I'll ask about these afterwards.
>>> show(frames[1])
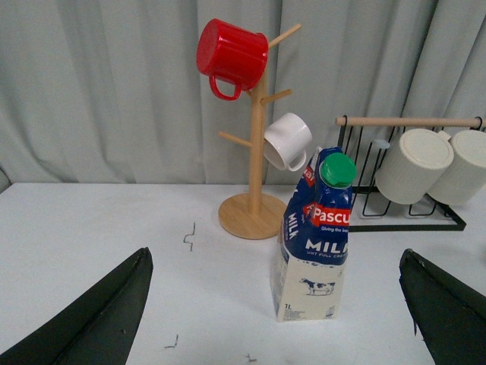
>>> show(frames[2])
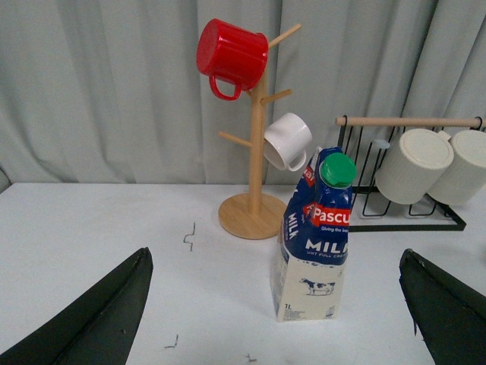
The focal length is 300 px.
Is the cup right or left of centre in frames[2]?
right
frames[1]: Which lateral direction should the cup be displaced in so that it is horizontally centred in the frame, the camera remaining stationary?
left
